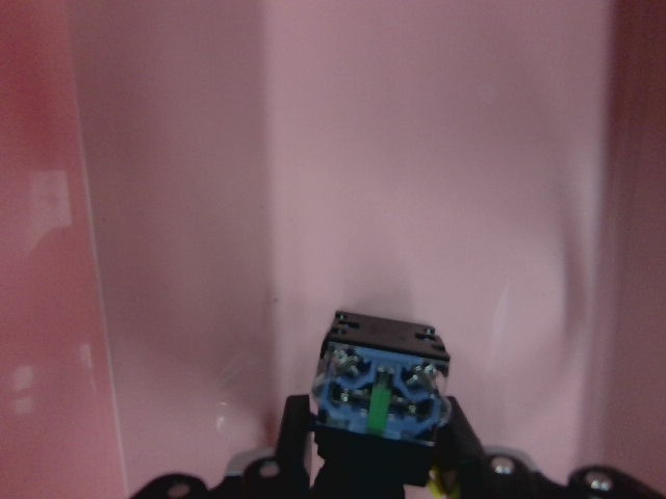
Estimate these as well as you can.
How far is the point at 553,426 from where the picture was taken (cm)? A rough figure will do. Number only.
16
For this image, determine the depth of the point at 453,350. [cm] A rough figure will do. Number only.
16
From where this photo was taken, how far away is the point at 594,224 (cm)? A rough figure will do. Number only.
14
How long would a straight line from the point at 27,474 to the point at 652,217 be (cm)? A rough figure will do. Number only.
19
At what distance from the camera does the point at 27,474 appear (cm)? A rough figure will do. Number only.
13
30 centimetres: is the point at 150,198 farther than that from the camera? Yes or no?
no
